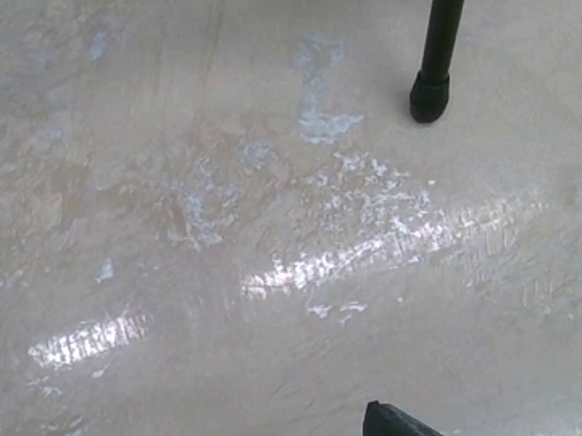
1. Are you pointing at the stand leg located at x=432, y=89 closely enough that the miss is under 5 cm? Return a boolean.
false
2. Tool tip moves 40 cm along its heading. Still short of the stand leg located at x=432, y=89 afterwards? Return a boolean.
false
